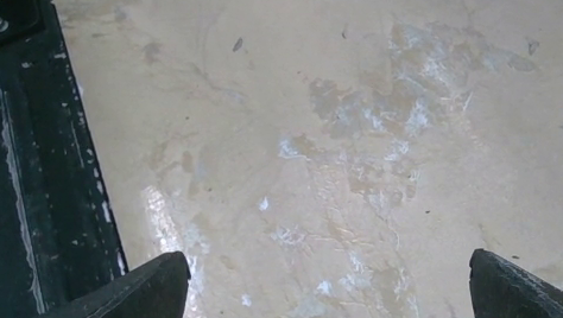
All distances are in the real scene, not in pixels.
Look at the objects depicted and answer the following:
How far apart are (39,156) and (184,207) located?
136mm

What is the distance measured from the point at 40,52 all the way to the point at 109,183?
0.522 ft

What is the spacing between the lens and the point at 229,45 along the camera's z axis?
17.82 inches

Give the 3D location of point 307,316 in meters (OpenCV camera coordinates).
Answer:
(0.017, 0.104, 0.334)

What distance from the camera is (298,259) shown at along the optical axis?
35.3cm

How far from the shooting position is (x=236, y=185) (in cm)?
39.0

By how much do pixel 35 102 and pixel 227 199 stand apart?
0.665 feet

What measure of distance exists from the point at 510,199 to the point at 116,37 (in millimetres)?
362

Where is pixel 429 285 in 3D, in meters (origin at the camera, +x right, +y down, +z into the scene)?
(0.097, 0.083, 0.325)

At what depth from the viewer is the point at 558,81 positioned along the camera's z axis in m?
0.37

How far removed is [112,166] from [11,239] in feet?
0.30

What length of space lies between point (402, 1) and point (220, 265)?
0.26 metres

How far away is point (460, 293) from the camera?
0.32m

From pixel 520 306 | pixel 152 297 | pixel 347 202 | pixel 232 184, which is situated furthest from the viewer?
pixel 232 184

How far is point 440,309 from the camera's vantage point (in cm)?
31.7

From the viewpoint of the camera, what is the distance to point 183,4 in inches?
19.15

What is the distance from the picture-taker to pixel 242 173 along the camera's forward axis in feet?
1.29

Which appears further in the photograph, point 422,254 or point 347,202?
point 347,202

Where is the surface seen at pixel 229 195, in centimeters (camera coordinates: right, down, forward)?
(-3.7, 2.7, 38.7)

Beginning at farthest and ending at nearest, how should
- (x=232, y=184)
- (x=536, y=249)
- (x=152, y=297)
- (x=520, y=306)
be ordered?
(x=232, y=184)
(x=536, y=249)
(x=152, y=297)
(x=520, y=306)

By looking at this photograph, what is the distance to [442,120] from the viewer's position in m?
0.38

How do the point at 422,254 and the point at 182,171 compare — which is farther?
the point at 182,171

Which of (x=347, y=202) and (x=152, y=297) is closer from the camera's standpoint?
(x=152, y=297)
